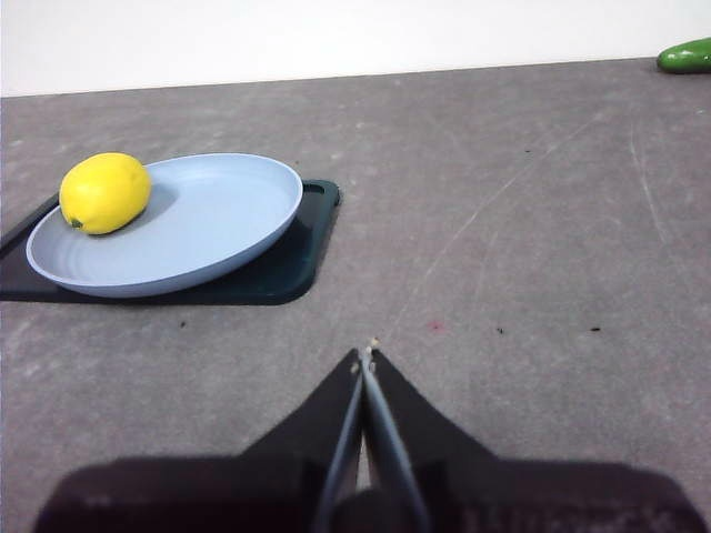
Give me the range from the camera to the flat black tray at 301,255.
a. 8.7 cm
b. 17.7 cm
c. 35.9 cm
c. 35.9 cm
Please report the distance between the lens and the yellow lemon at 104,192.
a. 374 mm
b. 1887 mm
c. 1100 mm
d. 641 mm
a. 374 mm
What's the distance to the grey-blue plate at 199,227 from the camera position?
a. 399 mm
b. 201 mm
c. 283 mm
a. 399 mm
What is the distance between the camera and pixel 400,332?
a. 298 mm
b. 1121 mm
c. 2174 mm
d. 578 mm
a. 298 mm
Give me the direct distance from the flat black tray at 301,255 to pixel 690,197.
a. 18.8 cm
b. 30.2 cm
b. 30.2 cm
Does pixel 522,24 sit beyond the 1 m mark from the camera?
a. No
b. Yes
a. No
